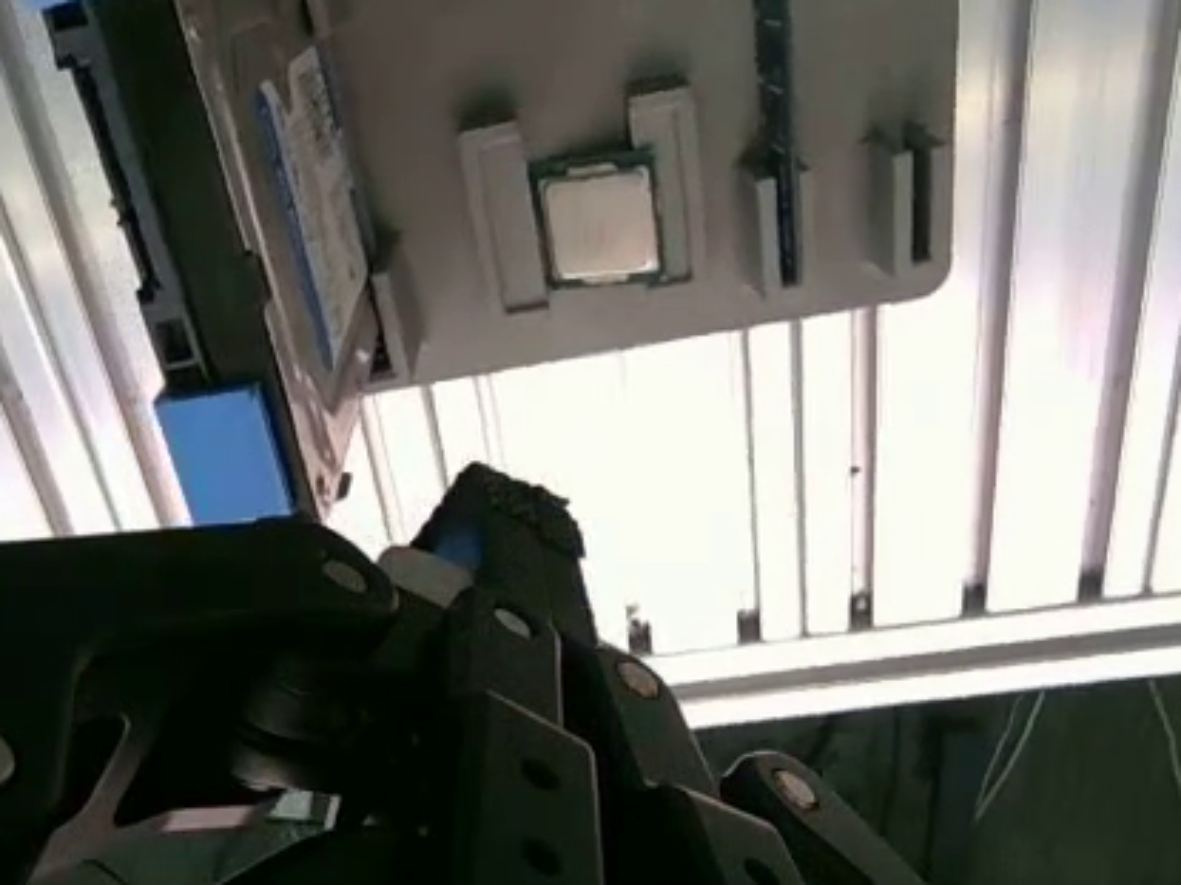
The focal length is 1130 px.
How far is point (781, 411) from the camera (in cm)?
37.0
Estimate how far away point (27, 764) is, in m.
0.077
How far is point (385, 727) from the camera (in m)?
0.116
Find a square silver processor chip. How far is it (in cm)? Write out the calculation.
Position in the image: (596, 203)
Opposite edges: (593, 167), (609, 280)
Size in pixels = √((609 - 593)² + (280 - 167)²) = 114 px
Physical size ≈ 3.2 cm
Depth = focal length × physical size / size in pixels = 1130 × 3.2 / 114 = 31.7 cm
